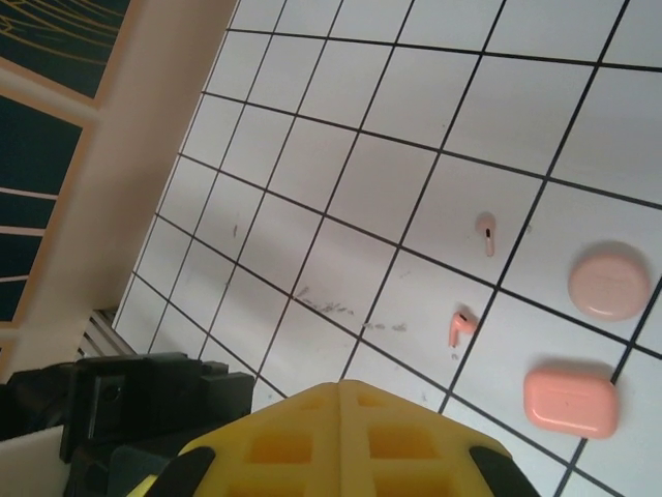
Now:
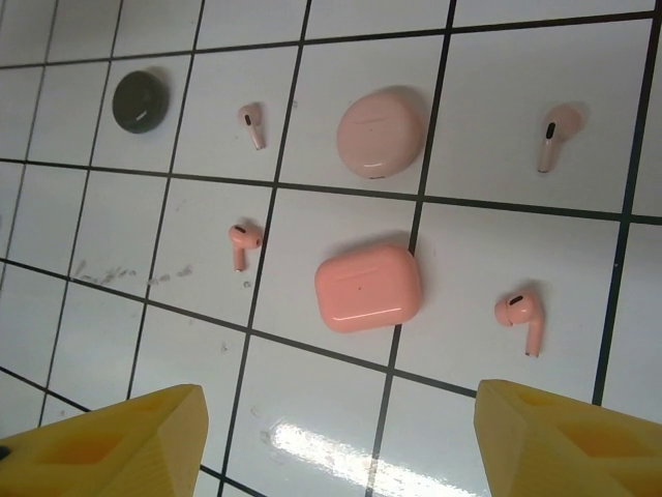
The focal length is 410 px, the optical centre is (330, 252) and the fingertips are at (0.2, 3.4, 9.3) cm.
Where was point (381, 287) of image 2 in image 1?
[586, 409]
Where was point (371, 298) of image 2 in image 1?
[575, 414]
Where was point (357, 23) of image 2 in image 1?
[605, 179]
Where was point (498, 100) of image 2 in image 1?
out of view
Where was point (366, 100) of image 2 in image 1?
[609, 260]
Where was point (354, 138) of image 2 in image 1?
[589, 285]
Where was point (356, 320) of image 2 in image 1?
[556, 424]
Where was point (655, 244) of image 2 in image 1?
out of view
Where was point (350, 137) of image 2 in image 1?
[585, 283]
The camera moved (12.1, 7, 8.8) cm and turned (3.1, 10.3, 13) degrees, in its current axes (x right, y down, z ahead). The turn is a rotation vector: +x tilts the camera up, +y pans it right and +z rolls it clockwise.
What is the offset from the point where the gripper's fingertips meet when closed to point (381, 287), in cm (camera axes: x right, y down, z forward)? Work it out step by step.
Same point in image 1: (586, 409)
Lens distortion: small
Corrected for the turn = (586, 409) rotated by (-3.1, -10.3, -13) degrees = (525, 369)
Disparity in x = 525 - 381 = 144 px
Pixels from centre = 525 - 330 = 195 px
Depth = (focal length × move right - pixels from centre × move ahead) / disparity = (410 × 12.1 - 195 × 8.8) / 144 = (4961 - 1716) / 144 = 3245 / 144 = 22.5 cm
Right of the camera = (x - centre x) × depth / focal length = (381 - 330) × 22.5 / 410 = 2.8 cm
Down from the camera = (y - centre y) × depth / focal length = (287 - 252) × 22.5 / 410 = 1.9 cm
Offset = (right, down, depth) - fingertips = (2.8, 1.9, 22.5) - (0.2, 3.4, 9.3) = (2.6, -1.5, 13.2) cm
Between the fingers? no
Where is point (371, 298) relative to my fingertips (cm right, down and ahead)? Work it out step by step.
Same point in image 1: (575, 414)
Lens distortion: small
Corrected for the turn = (575, 414) rotated by (-3.1, -10.3, -13) degrees = (517, 376)
Disparity in x = 517 - 371 = 146 px
Pixels from centre = 517 - 330 = 187 px
Depth = (focal length × move right - pixels from centre × move ahead) / disparity = (410 × 12.1 - 187 × 8.8) / 146 = (4961 - 1645.6) / 146 = 3315.4 / 146 = 22.7 cm
Right of the camera = (x - centre x) × depth / focal length = (371 - 330) × 22.7 / 410 = 2.3 cm
Down from the camera = (y - centre y) × depth / focal length = (298 - 252) × 22.7 / 410 = 2.5 cm
Offset = (right, down, depth) - fingertips = (2.3, 2.5, 22.7) - (0.2, 3.4, 9.3) = (2.1, -0.9, 13.4) cm
Between the fingers? no
